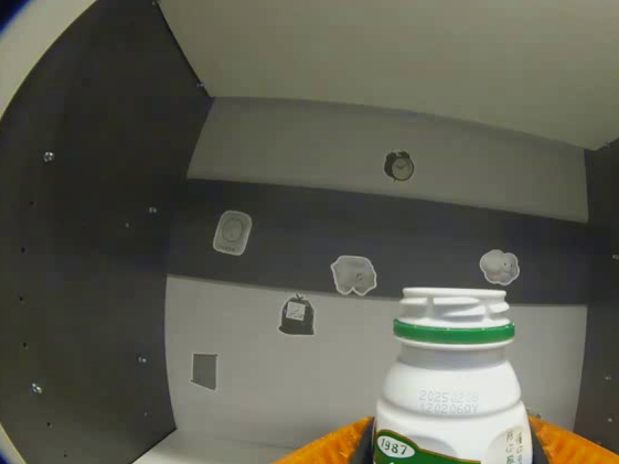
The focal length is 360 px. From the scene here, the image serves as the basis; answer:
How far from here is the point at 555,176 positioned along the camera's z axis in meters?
0.342

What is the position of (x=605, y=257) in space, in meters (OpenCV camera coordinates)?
(0.327, 0.030, 0.292)

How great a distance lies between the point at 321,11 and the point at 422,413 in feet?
0.990

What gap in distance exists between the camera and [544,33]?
189mm

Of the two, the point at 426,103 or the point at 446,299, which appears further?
the point at 426,103

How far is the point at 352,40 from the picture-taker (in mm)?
267

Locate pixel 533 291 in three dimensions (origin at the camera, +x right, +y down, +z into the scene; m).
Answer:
(0.241, 0.075, 0.323)

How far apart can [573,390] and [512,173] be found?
1.050ft

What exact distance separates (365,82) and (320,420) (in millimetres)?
400

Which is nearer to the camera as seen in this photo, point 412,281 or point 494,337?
point 494,337

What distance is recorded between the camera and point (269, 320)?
13.83 inches

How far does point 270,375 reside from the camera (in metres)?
0.343

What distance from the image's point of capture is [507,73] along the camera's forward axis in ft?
0.836

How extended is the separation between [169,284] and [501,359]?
35.3cm

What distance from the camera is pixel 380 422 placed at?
0.315 feet

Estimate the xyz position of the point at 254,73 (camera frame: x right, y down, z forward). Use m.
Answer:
(-0.074, -0.187, 0.343)

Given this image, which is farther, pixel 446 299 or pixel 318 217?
pixel 318 217

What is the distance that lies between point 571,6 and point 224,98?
14.75 inches

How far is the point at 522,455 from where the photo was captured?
0.252 ft

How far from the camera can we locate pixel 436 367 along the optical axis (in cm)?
8.9

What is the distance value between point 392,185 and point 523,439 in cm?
31.1
